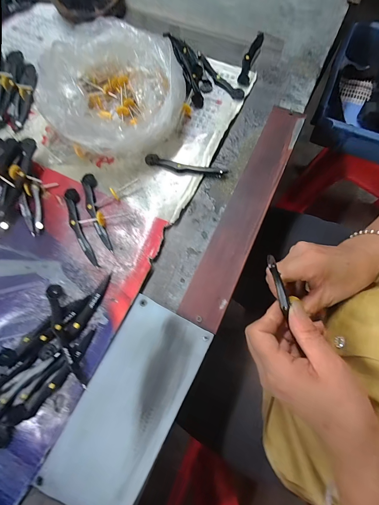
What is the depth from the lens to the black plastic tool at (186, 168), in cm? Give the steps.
Opposite edges: (144, 158), (225, 175)
Physical size across the line of sight ~ 11.1 cm
Size in pixels = sqrt((225 - 144)**2 + (175 - 158)**2) = 83 px
Focal length ~ 250 px
Depth = focal length * physical size / size in pixels = 250 * 11.1 / 83 = 33.4 cm
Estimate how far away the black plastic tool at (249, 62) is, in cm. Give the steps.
Opposite edges: (259, 31), (241, 86)
Physical size across the line of sight ~ 9.0 cm
Size in pixels = sqrt((259 - 241)**2 + (86 - 31)**2) = 58 px
Depth = focal length * physical size / size in pixels = 250 * 9.0 / 58 = 38.8 cm
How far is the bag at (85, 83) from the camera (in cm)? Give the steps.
Opposite edges: (36, 87), (186, 87)
Physical size across the line of sight ~ 19.6 cm
Size in pixels = 186 - 36 = 150 px
Depth = focal length * physical size / size in pixels = 250 * 19.6 / 150 = 32.7 cm
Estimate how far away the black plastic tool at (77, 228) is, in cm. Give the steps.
Opposite edges: (71, 188), (93, 265)
Physical size across the line of sight ~ 10.2 cm
Size in pixels = sqrt((93 - 71)**2 + (265 - 188)**2) = 80 px
Depth = focal length * physical size / size in pixels = 250 * 10.2 / 80 = 31.9 cm
